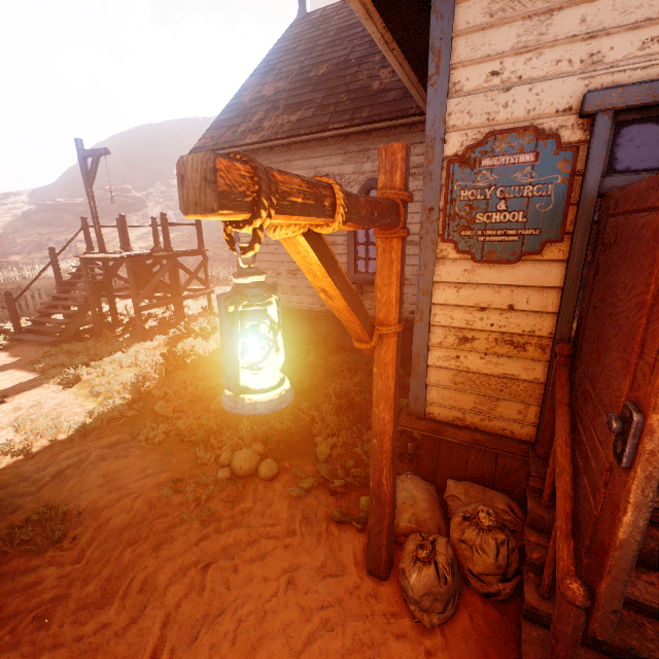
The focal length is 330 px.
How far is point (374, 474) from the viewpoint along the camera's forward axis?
2.60 m

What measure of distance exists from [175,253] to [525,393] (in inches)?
403

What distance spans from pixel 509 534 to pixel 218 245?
101 ft

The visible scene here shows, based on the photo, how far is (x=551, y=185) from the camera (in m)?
2.53

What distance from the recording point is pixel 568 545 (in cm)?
191

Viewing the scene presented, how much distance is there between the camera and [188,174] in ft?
2.60

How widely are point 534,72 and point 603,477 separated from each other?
2.77 meters

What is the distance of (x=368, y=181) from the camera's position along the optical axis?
23.2 ft

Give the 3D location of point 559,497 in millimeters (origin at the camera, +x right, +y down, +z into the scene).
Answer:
(1449, 1060, 2074)

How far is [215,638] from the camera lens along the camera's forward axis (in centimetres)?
246

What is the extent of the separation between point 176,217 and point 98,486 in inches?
1977

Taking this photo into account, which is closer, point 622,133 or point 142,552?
point 142,552

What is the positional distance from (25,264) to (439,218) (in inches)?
1646

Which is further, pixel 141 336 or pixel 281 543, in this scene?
pixel 141 336

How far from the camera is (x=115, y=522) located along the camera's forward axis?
3.48m

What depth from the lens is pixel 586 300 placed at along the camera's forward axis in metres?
2.50

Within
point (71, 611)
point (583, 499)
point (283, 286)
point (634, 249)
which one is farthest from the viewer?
point (283, 286)

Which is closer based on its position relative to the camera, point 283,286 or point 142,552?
point 142,552

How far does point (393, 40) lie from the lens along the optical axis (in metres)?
3.53

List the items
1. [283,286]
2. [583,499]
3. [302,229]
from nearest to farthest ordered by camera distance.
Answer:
[302,229] < [583,499] < [283,286]

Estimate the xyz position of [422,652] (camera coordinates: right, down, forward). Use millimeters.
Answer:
(663, 2296, 2344)

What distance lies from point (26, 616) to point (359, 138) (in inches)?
325

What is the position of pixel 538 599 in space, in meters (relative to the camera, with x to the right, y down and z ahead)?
(1.42, 1.84, 2.24)
